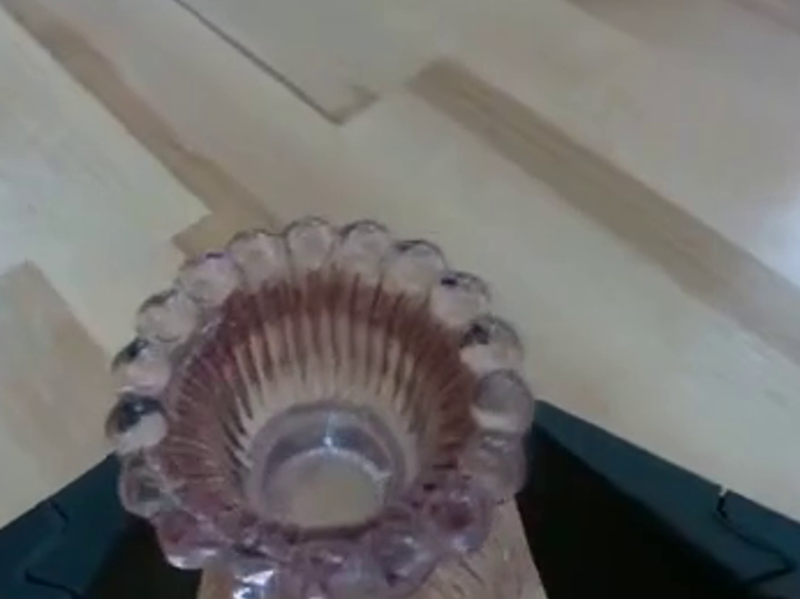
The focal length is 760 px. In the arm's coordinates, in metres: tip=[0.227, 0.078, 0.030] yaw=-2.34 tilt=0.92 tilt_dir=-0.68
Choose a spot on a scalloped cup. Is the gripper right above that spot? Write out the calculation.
Scalloped cup: pixel (317, 424)
Spot straight below the gripper: (378, 439)
Gap right in the picture ≈ -0.008 m
Gap up in the picture ≈ -0.002 m
Picture right, in the arm's axes = (cos(yaw), sin(yaw)) = (cos(-2.34), sin(-2.34)) = (-0.696, -0.718)
Picture up, in the arm's axes = (-sin(yaw), cos(yaw)) = (0.718, -0.696)
Move = gap right × picture right + gap up × picture up = -0.008 × (-0.696, -0.718) + (-0.002) × (0.718, -0.696) = (0.004, 0.007) m
Target = tip + move = (0.227, 0.078) + (0.004, 0.007) = (0.231, 0.085) m
Length of the move = √(0.004² + 0.007²) = 0.008 m
Lined up (within 0.02 m)? 0.008 < 0.02, so yes
